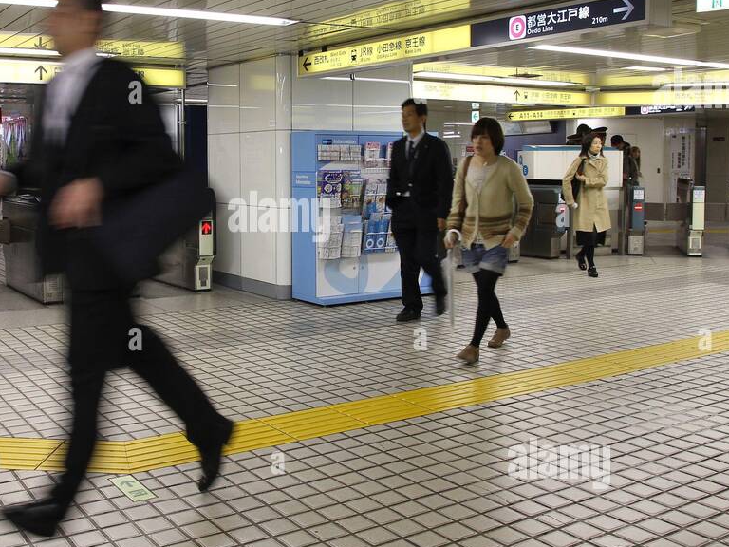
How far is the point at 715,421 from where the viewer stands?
5.42 m

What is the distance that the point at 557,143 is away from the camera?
2310 centimetres

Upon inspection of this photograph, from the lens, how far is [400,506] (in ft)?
12.7

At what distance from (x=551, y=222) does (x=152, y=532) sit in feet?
39.8

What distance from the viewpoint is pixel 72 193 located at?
9.00 ft

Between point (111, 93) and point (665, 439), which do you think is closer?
point (111, 93)

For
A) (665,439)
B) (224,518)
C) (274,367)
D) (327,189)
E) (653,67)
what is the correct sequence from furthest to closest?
(653,67)
(327,189)
(274,367)
(665,439)
(224,518)

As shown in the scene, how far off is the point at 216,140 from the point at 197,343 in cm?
434

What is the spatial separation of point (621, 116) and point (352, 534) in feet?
63.8

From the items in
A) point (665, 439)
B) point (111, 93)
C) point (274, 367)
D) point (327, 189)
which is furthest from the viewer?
point (327, 189)

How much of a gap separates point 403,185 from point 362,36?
1956 mm

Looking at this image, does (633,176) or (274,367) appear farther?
(633,176)

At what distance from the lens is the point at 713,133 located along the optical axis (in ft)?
78.2

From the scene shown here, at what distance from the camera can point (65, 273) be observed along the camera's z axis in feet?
9.71

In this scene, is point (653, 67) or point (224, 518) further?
point (653, 67)

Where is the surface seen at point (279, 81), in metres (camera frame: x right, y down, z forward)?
(-1.01, -2.28, 9.56)

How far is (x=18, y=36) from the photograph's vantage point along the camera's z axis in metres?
8.99

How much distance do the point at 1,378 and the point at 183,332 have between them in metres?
2.08

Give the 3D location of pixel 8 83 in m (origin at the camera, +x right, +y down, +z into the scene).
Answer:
(-4.92, -2.63, 10.77)

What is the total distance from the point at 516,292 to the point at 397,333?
3323 mm

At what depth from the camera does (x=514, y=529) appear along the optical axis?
3.68 meters

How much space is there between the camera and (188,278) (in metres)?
10.7

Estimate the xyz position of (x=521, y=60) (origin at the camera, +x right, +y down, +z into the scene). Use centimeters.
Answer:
(227, -311, 1214)
